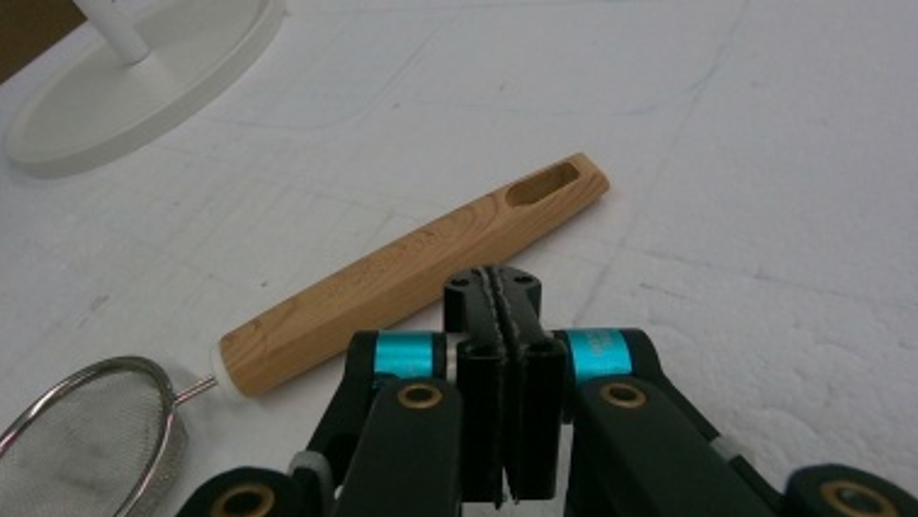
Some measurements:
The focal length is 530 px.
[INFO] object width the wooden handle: 2 centimetres.
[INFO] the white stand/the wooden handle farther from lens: The white stand.
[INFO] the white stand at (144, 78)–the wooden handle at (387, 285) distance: 29 centimetres.
